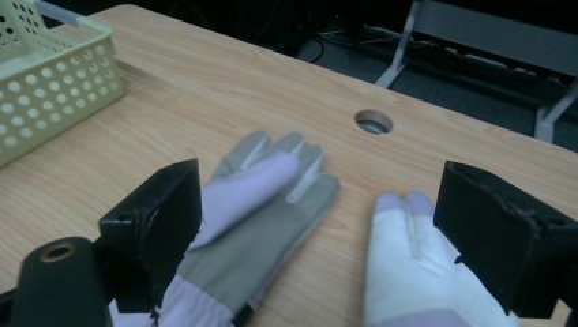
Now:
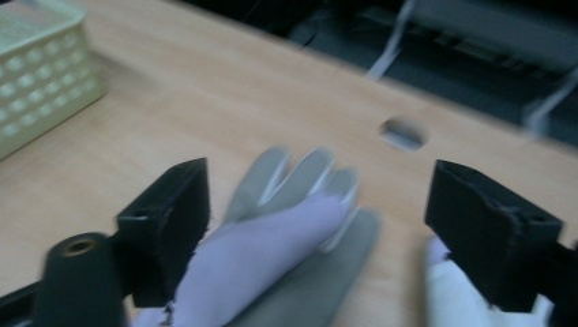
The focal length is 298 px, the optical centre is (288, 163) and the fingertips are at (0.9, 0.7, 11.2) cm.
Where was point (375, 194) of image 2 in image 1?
[344, 165]
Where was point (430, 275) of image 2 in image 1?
[373, 222]
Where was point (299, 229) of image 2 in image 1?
[262, 176]
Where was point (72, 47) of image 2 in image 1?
[102, 55]
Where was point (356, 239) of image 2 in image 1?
[316, 194]
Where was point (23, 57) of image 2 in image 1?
[65, 63]
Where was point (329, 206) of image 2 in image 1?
[287, 162]
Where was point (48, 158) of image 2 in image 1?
[82, 139]
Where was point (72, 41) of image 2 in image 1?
[102, 51]
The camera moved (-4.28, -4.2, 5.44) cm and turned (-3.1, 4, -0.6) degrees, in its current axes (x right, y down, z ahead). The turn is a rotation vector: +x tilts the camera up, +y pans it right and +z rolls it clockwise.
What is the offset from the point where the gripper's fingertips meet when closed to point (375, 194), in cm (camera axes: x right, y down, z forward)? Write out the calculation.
Same point in image 1: (344, 165)
Lens distortion: small
Without the rotation = (344, 165) rotated by (3.1, -4, 0.6) degrees = (323, 149)
Disparity in x = 323 - 375 = -52 px
Pixels from centre = 323 - 288 = 35 px
Depth = (focal length * move right - pixels from centre * move ahead) / disparity = (298 * (-4.28) - 35 * 5.44) / (-52) = (-1275.44 - 190.4) / (-52) = -1465.84 / (-52) = 28.2 cm
Right of the camera = (x - centre x) * depth / focal length = (375 - 288) * 28.2 / 298 = 8.2 cm
Down from the camera = (y - centre y) * depth / focal length = (194 - 163) * 28.2 / 298 = 2.9 cm
Offset = (right, down, depth) - fingertips = (8.2, 2.9, 28.2) - (0.9, 0.7, 11.2) = (7.3, 2.2, 17.0) cm
Is that point where the fingertips would close? no
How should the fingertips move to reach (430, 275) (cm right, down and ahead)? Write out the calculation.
Same point in image 1: (373, 222)
Lens distortion: small
Without the rotation = (373, 222) rotated by (3.1, -4, 0.6) degrees = (350, 205)
Disparity in x = 350 - 430 = -80 px
Pixels from centre = 350 - 288 = 62 px
Depth = (focal length * move right - pixels from centre * move ahead) / disparity = (298 * (-4.28) - 62 * 5.44) / (-80) = (-1275.44 - 337.28) / (-80) = -1612.72 / (-80) = 20.2 cm
Right of the camera = (x - centre x) * depth / focal length = (430 - 288) * 20.2 / 298 = 9.6 cm
Down from the camera = (y - centre y) * depth / focal length = (275 - 163) * 20.2 / 298 = 7.6 cm
Offset = (right, down, depth) - fingertips = (9.6, 7.6, 20.2) - (0.9, 0.7, 11.2) = (8.7, 6.9, 9.0) cm
Is that point where the fingertips would close? no
